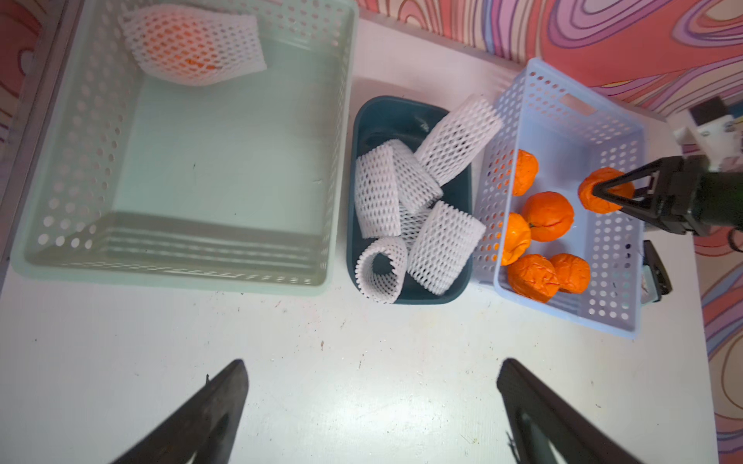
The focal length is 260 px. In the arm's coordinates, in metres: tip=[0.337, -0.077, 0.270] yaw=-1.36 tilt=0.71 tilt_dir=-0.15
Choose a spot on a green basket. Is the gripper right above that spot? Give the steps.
Green basket: pixel (341, 120)
Where the gripper would land: (315, 306)
Offset right in the picture ≈ 0.015 m
Offset up in the picture ≈ 0.200 m
Picture right, in the arm's axes = (cos(yaw), sin(yaw)) = (cos(-1.36), sin(-1.36)) = (0.209, -0.978)
Picture up, in the arm's axes = (-sin(yaw), cos(yaw)) = (0.978, 0.209)
Move = offset right * picture right + offset up * picture up = 0.015 * (0.209, -0.978) + 0.200 * (0.978, 0.209) = (0.199, 0.027) m
Goal = tip + move = (0.337, -0.077) + (0.199, 0.027) = (0.536, -0.050) m
Distance to move = sqrt(0.199^2 + 0.027^2) = 0.201 m
Lined up (within 0.02 m)? 0.201 >= 0.02, so no
